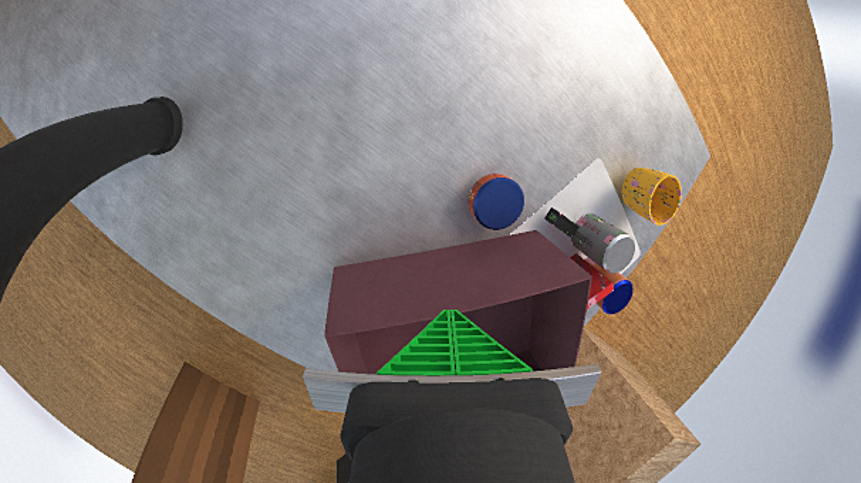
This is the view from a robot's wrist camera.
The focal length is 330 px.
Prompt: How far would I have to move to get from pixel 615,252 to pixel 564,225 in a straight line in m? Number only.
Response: 0.101

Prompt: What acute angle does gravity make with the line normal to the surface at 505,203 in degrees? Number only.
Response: 0

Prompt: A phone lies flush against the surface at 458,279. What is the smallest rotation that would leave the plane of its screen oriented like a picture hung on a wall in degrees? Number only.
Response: 0

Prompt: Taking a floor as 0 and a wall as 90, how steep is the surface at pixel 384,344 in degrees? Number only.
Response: 0

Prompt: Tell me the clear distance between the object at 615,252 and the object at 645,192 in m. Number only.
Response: 0.063

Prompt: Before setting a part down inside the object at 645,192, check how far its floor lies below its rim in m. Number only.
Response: 0.079

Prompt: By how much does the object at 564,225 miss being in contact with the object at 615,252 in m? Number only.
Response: 0.008

